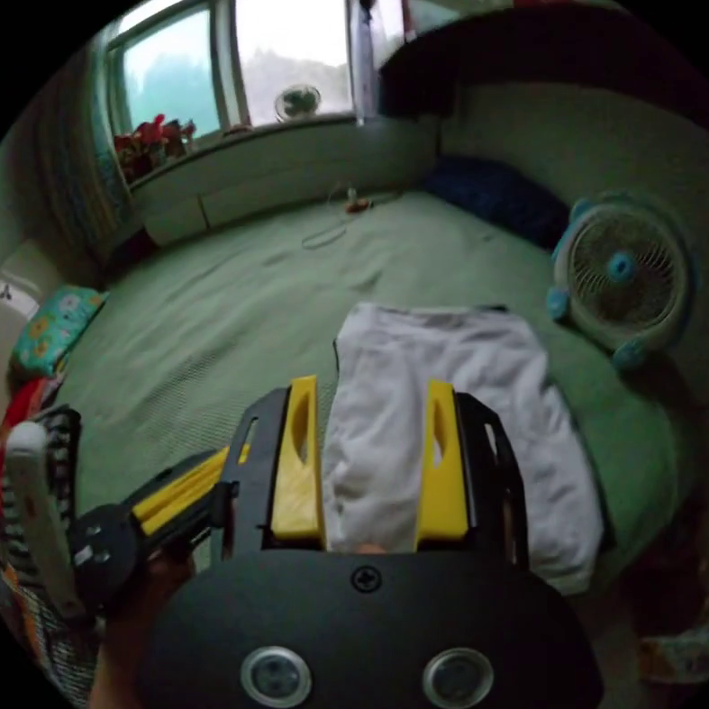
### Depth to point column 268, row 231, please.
Approx. 108.2 centimeters.

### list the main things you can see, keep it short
bed, white clothing, fan, dark blue pillow, window, curtain, red flowers, gripper

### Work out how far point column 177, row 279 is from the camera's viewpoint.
Approx. 90.4 centimeters.

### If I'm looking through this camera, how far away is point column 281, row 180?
Approx. 133.6 centimeters.

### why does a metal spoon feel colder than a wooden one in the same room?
metal conducts heat away from your hand faster than wood does.

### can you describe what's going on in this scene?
a black and yellow gripper is reaching over a bed with a green cover, where a piece of white clothing is laid out. there's a fan on the right, and a window at the back with some red flowers on the sill.

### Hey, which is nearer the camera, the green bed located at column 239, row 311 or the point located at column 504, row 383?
The point located at column 504, row 383.

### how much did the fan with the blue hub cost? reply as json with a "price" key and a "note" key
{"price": null, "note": "can't tell the price from a photo"}

